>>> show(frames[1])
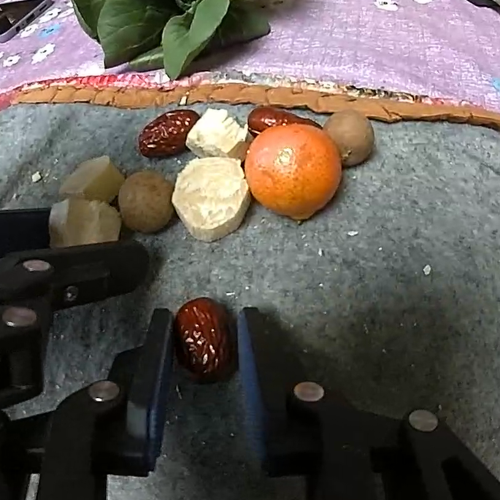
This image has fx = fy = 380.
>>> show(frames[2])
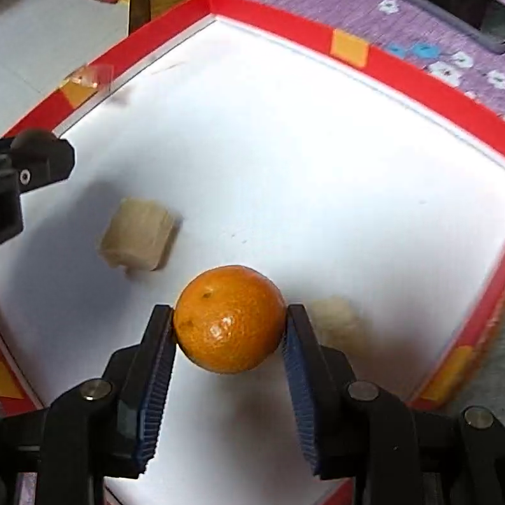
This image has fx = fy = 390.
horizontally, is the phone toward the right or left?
Right
